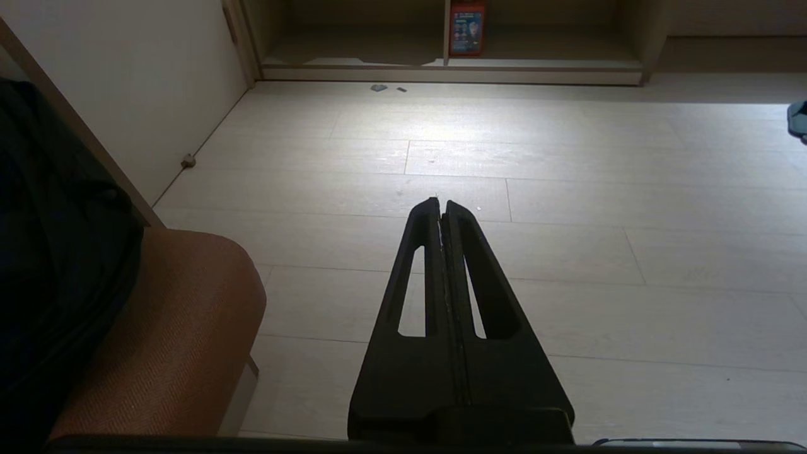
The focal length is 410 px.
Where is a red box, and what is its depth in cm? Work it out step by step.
Position in the image: (466, 38)
Edges: (450, 27), (483, 28)
Span in pixels = √((483 - 450)² + (28 - 27)²) = 33 px
Physical span ≈ 13.2 cm
Distance from the camera = focal length · physical span / span in pixels = 410 · 13.2 / 33 = 164.0 cm
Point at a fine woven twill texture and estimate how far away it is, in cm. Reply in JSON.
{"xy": [155, 386], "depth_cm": 36.0}
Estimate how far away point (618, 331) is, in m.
0.868
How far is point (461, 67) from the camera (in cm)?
166.2
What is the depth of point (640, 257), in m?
1.012
